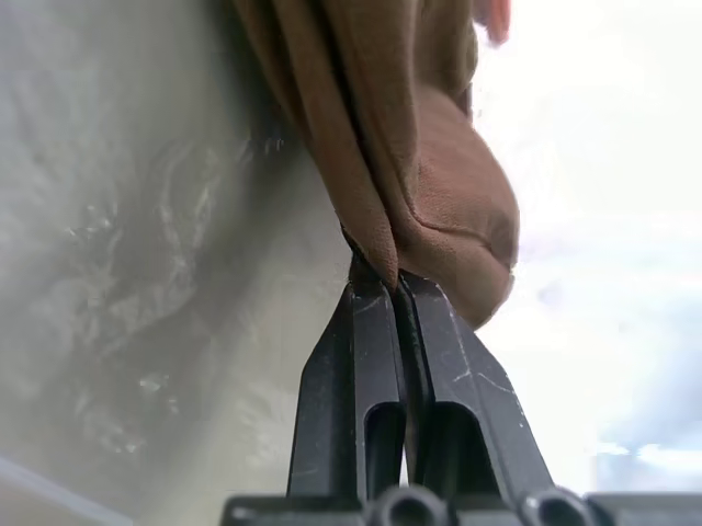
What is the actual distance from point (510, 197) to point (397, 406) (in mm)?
101

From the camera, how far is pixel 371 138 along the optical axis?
0.076 metres

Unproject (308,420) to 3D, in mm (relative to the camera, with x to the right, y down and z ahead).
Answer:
(-6, 22, 60)

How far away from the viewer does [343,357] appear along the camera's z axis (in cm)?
6.8

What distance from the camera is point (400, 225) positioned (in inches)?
3.40

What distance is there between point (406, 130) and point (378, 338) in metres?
0.037

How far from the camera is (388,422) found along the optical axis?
62 mm

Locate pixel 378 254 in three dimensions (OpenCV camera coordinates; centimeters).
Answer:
(0.5, -0.2, 8.2)

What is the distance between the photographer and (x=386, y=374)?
2.54 inches

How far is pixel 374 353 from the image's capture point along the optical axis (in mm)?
67

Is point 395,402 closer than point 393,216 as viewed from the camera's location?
Yes

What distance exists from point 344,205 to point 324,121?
1.5 cm

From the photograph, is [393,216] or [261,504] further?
[393,216]

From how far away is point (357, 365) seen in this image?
0.215 ft

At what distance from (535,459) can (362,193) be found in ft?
0.164

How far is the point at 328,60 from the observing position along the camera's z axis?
0.222 ft

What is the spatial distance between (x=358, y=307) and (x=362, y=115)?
1.29 inches

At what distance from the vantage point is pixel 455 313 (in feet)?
0.246

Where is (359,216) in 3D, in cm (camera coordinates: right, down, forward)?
(0.2, -0.9, 8.0)

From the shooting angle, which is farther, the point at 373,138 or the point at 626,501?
the point at 373,138

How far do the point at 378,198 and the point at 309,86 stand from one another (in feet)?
0.076
